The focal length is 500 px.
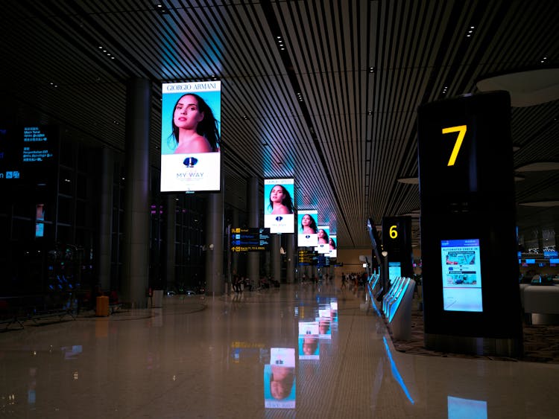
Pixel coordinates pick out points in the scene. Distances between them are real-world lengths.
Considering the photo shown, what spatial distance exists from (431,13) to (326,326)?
26.7 feet

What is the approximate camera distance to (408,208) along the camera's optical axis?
48688mm

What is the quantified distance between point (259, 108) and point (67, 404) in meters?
16.2

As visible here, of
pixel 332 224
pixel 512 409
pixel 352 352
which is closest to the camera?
pixel 512 409

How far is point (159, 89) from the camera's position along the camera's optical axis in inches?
733

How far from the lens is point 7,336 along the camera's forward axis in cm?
1100

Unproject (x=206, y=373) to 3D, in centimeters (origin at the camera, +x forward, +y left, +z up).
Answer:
(648, 95, -212)

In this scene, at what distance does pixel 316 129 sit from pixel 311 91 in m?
4.96

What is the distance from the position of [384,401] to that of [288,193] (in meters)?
24.5

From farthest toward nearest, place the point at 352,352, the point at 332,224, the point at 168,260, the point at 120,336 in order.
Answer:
the point at 332,224 > the point at 168,260 > the point at 120,336 > the point at 352,352

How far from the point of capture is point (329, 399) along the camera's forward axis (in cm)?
515

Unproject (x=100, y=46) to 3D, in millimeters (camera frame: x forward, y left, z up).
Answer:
(14578, 5223, 4756)

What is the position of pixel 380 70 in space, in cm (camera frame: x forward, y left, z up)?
(1577, -318, 439)

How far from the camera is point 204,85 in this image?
13.9 m

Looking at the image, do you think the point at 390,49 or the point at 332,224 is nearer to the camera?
the point at 390,49

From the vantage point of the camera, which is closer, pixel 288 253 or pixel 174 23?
pixel 174 23

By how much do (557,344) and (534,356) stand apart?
1669 millimetres

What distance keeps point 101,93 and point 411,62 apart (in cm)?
1104

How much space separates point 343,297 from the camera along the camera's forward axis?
27.4 m

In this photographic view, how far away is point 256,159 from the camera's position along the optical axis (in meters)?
29.8

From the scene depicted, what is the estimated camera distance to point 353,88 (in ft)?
57.0

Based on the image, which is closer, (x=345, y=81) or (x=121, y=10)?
(x=121, y=10)

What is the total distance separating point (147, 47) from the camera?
48.4ft
